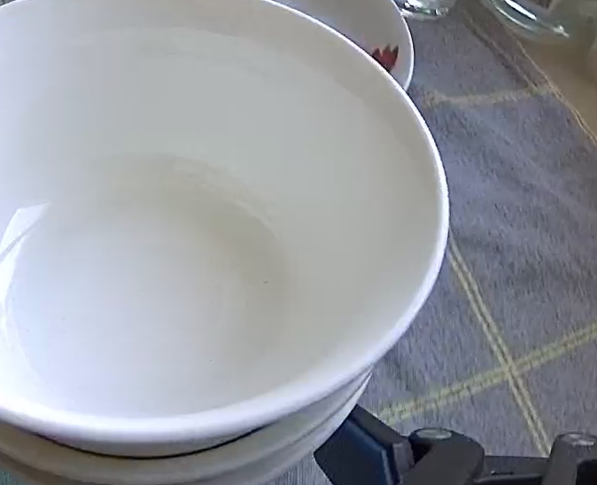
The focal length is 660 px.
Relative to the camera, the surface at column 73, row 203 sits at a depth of 14.2 centimetres.
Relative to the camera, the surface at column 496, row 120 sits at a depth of 36.7 centimetres.
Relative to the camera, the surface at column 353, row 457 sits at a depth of 11.1 centimetres.
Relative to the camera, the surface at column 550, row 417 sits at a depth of 26.6 centimetres.
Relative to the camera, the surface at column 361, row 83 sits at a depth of 12.7 centimetres.
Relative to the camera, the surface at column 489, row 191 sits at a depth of 32.6 centimetres.
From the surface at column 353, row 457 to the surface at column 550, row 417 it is 18.9 centimetres.
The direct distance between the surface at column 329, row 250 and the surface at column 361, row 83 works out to 3.3 centimetres.
